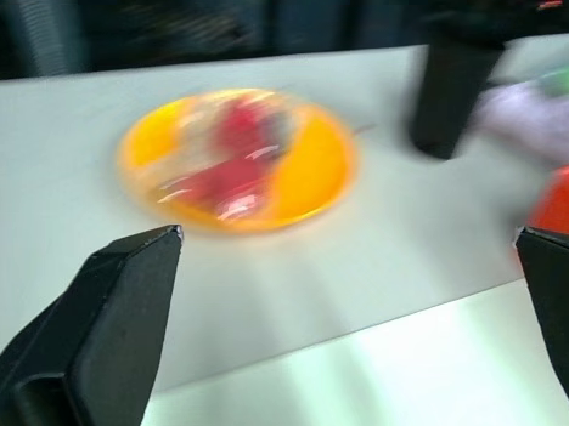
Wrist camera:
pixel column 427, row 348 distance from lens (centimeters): 28
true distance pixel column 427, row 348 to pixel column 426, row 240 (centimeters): 9
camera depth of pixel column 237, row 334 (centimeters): 29
